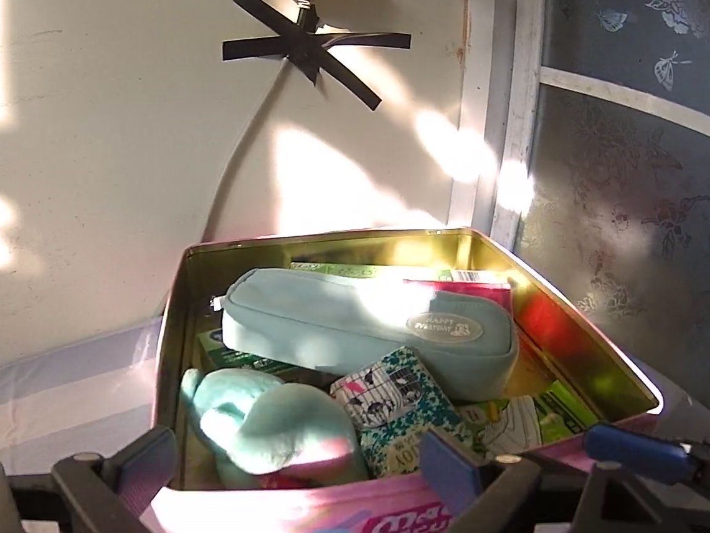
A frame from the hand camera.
Q: How wide is the light blue plush toy at pixel (260, 424), so I know how far to open the claw? A rough figure will do.
A: 8 cm
Q: Camera-to-small patterned pack at pixel (392, 398) range? A rough figure will do.
A: 26 cm
Q: How do the pale blue pouch at pixel (322, 322) and the light blue plush toy at pixel (260, 424) compare, which is closer to the camera?
A: the light blue plush toy
